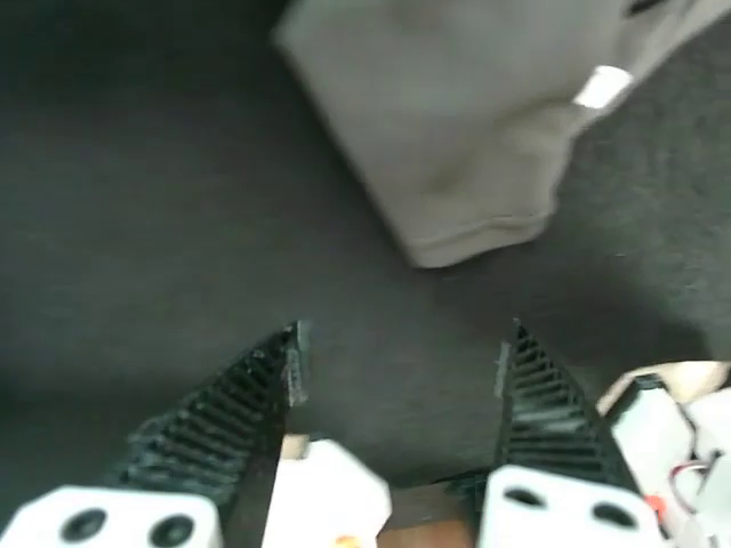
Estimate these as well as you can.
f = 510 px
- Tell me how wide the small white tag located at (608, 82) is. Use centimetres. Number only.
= 1.3
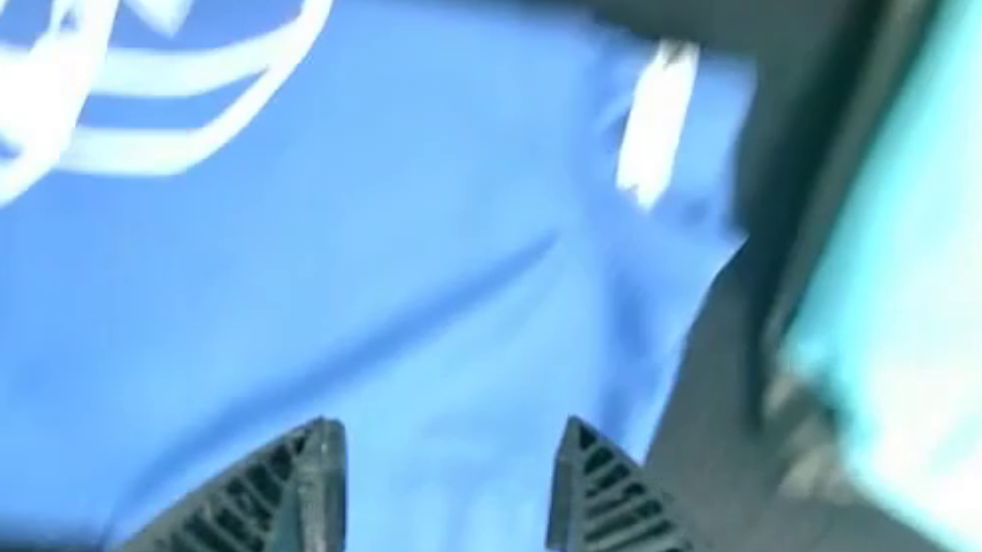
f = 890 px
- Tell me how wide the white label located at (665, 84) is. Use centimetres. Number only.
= 1.5
